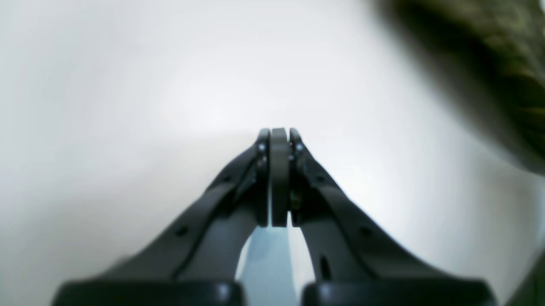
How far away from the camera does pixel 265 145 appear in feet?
0.35

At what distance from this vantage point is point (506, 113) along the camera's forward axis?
211 mm

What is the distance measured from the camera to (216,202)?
0.07m

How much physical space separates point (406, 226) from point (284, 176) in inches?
4.79

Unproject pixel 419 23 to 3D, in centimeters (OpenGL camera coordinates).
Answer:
(12.6, 11.8, -20.4)

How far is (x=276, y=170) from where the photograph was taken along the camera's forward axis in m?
0.10

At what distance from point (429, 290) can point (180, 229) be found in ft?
0.19

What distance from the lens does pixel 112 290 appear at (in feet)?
0.13

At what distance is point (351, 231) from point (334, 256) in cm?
1.2

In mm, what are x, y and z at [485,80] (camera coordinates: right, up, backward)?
(193, 70, -211)

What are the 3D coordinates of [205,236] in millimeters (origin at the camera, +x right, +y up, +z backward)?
(-19, -22, -62)

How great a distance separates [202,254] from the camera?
0.192ft

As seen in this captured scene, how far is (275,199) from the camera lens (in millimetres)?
97

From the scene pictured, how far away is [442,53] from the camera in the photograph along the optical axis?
20.7 cm

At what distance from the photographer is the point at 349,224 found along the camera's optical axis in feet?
0.21

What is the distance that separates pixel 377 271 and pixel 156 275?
1.88 inches

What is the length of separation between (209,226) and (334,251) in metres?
0.04
